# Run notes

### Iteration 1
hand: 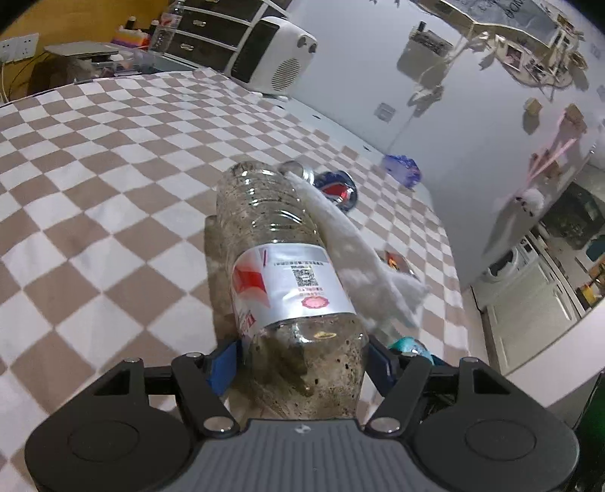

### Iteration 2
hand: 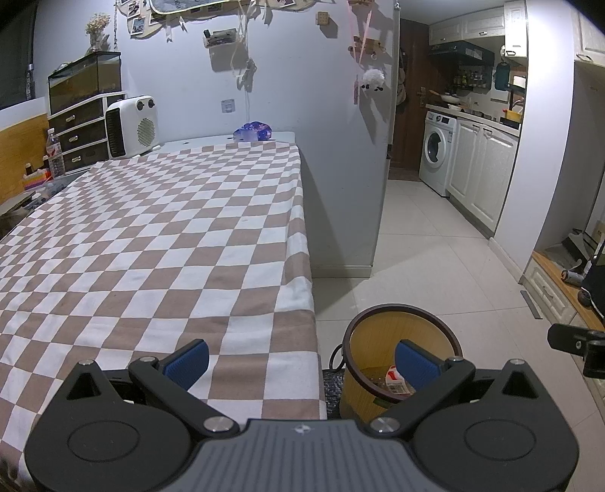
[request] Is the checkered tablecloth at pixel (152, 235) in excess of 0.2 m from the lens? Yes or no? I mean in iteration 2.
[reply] Yes
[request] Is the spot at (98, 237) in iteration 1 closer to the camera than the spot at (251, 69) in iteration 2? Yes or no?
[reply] Yes
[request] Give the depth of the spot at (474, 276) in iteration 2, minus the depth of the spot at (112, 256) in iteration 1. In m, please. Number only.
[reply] 1.341
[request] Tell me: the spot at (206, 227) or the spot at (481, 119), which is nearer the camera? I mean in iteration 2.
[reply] spot at (206, 227)
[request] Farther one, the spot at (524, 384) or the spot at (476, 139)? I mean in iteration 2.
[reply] spot at (476, 139)
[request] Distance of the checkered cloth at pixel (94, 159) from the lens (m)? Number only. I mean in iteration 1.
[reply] 0.211
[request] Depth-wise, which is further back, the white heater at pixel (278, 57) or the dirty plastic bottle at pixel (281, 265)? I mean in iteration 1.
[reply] white heater
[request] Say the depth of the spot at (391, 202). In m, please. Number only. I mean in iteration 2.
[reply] 2.313
